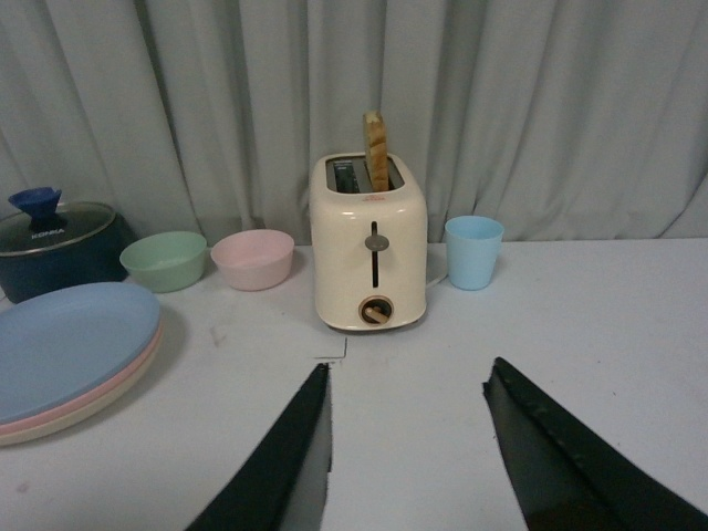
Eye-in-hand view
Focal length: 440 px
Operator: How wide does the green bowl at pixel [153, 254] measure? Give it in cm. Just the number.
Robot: 10.3
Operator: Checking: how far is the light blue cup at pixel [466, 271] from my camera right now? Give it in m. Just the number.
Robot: 0.588
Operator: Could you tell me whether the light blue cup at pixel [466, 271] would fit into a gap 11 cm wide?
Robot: Yes.
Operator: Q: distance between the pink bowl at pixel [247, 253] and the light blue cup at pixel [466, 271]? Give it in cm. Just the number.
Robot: 32.8
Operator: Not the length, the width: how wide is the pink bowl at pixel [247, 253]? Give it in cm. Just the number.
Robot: 11.4
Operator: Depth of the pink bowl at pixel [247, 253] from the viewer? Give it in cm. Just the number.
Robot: 67.8
